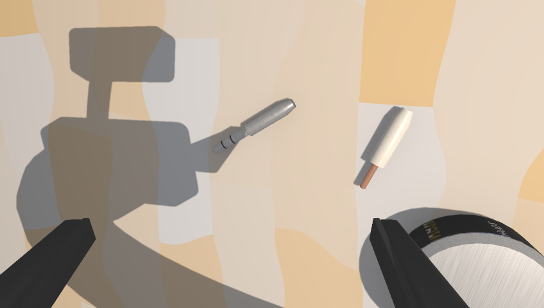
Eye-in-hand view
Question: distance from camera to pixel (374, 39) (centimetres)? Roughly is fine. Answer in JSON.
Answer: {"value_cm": 20}

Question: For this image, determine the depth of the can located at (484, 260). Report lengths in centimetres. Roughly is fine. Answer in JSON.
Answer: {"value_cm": 17}

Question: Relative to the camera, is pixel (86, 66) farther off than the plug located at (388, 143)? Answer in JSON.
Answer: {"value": true}

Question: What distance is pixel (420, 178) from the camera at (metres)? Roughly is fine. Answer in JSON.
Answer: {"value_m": 0.21}

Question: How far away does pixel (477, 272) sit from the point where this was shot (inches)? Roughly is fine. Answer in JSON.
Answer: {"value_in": 7}

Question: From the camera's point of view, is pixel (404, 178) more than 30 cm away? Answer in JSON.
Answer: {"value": false}

